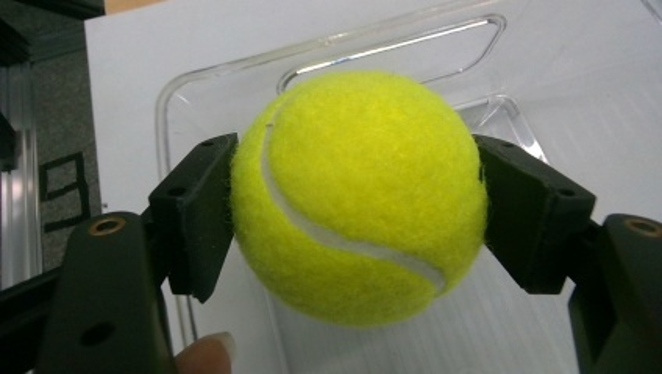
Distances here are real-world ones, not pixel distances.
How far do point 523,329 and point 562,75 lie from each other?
0.14 meters

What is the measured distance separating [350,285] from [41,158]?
1157 millimetres

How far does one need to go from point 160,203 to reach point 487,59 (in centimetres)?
18.3

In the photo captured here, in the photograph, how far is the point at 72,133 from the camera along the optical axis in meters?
0.94

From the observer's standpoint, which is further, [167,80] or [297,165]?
[167,80]

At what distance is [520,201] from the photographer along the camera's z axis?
0.08 m

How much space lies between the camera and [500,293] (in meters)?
0.15

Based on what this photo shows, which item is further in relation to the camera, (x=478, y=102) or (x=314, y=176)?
(x=478, y=102)

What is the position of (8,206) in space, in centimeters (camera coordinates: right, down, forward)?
(-82.0, 4.9, 85.6)

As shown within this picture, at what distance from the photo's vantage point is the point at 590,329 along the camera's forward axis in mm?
69

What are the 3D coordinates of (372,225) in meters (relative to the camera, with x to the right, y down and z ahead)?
(0.009, 0.009, 0.077)

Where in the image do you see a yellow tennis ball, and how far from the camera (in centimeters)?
(355,194), 7.8 centimeters

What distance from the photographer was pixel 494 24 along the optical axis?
0.18 metres

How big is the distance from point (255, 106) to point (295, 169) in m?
0.12

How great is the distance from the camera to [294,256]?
0.266 ft

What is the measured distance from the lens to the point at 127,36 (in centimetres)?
20.9

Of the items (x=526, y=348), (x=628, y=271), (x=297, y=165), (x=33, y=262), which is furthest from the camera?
(x=33, y=262)

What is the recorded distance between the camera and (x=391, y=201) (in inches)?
3.07

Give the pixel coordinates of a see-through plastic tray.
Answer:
[167,109]
